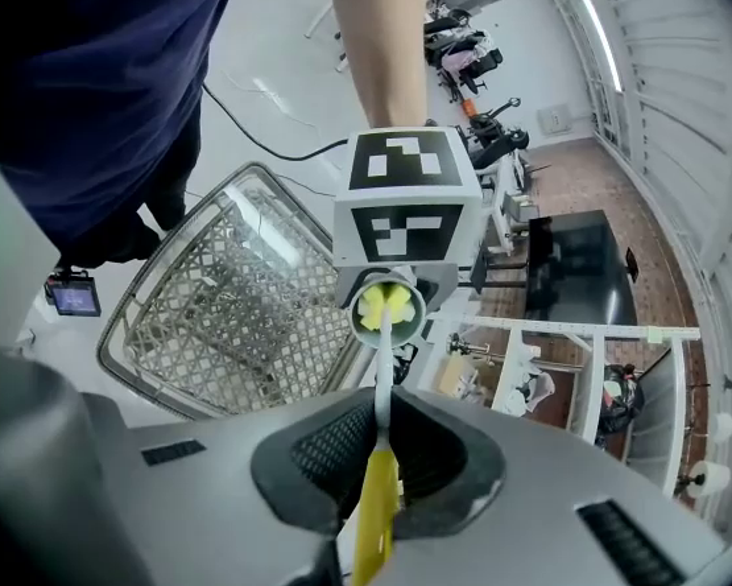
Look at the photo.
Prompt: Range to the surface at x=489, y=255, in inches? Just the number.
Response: 62.0

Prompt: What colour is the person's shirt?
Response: Dark blue

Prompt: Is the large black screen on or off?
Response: Off

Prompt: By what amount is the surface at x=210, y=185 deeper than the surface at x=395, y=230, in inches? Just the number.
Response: 29.3

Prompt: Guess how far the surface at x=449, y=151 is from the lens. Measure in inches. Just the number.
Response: 3.2

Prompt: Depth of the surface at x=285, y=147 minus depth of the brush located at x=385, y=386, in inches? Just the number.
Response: 38.5

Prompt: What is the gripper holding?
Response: It is holding a thin tool with a yellow and white handle.

